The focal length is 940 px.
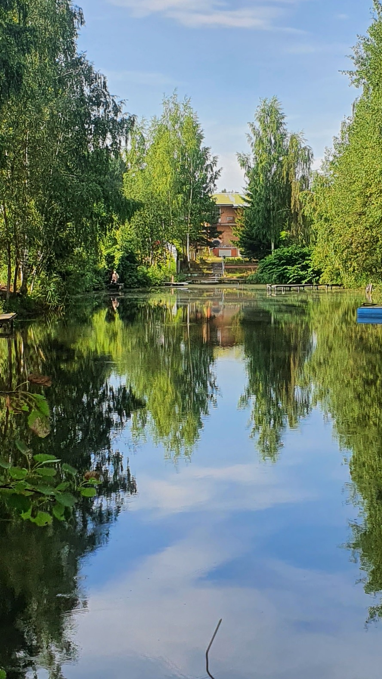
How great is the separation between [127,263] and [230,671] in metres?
55.8

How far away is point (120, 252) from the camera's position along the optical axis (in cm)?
6010

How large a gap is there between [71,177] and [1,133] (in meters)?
7.08

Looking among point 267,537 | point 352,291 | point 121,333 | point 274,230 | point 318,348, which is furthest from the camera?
point 274,230

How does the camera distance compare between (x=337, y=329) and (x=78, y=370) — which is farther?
(x=337, y=329)

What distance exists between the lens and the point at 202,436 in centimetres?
1337

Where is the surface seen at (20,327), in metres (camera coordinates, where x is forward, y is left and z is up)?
(28.58, 5.11, 0.39)

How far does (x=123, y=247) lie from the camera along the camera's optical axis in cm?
6136

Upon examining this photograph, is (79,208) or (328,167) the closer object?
(79,208)

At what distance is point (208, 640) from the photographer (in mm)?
6402

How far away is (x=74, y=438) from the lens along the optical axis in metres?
12.0

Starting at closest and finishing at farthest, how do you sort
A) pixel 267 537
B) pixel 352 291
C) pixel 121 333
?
pixel 267 537
pixel 121 333
pixel 352 291

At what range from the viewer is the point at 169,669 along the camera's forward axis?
5919 millimetres

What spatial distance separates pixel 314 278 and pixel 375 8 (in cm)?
2738

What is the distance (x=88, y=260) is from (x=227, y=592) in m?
37.2

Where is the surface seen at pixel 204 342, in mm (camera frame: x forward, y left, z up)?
(26787, -392, -59)

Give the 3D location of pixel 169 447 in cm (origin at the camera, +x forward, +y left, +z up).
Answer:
(1261, 27, -143)

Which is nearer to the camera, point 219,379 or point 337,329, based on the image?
point 219,379

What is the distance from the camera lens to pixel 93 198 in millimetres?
33354

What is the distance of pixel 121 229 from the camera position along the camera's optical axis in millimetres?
60108

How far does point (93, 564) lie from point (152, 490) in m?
2.47

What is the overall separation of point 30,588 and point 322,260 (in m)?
45.8

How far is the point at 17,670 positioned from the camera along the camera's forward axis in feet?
18.5
